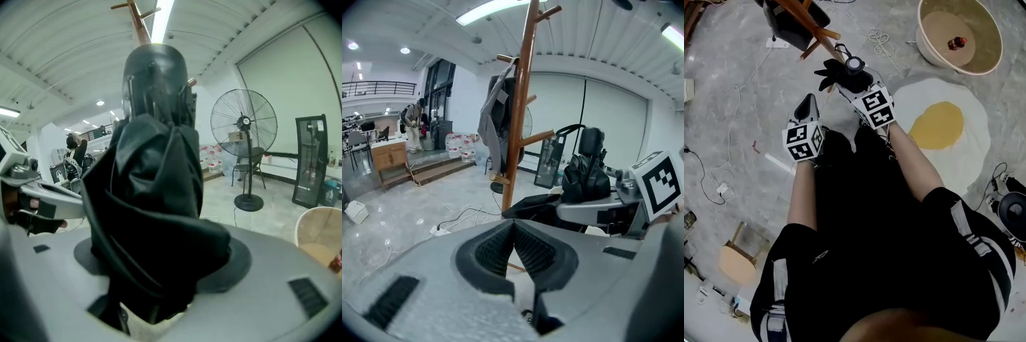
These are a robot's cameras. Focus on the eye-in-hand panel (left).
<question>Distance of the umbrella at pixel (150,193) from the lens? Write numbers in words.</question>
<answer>Seventy-seven millimetres</answer>
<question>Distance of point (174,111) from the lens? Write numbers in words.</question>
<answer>One hundred thirteen millimetres</answer>
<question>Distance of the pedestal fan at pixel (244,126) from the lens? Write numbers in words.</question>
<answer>Nine hundred ninety-two millimetres</answer>
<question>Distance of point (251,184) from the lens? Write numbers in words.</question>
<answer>One thousand one hundred fifty-four millimetres</answer>
